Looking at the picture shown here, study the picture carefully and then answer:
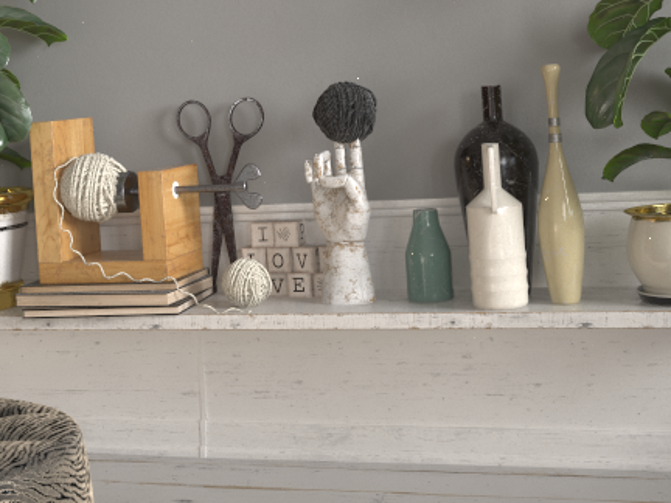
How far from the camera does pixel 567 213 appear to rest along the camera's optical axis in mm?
2787

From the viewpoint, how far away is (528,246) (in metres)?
2.93

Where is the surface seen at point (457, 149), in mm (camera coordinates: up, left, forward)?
(218, -260, 2944)

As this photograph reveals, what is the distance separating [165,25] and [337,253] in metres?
0.73

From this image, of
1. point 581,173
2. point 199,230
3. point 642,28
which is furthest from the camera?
point 199,230

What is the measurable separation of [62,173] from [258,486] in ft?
2.71

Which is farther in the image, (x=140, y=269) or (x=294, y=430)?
(x=294, y=430)

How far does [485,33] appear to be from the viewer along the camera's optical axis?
119 inches

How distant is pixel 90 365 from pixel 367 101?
3.37ft

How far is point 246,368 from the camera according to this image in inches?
130

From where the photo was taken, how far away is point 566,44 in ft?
9.78

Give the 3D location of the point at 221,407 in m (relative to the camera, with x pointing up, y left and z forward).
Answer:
(-0.37, 0.27, 3.34)

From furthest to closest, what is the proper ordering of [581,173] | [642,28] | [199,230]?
[199,230]
[581,173]
[642,28]

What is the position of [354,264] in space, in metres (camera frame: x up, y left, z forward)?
(-0.03, -0.04, 3.00)

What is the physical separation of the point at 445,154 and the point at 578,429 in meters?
0.66

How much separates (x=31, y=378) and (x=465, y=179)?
1273 millimetres

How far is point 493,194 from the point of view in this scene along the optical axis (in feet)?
9.06

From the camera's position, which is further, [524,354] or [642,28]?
[524,354]

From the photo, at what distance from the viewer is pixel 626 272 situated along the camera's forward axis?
3014 mm

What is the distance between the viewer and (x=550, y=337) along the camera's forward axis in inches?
121

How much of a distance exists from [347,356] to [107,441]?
2.16 feet

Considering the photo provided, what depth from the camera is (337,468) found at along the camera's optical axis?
10.5 ft

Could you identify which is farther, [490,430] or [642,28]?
[490,430]
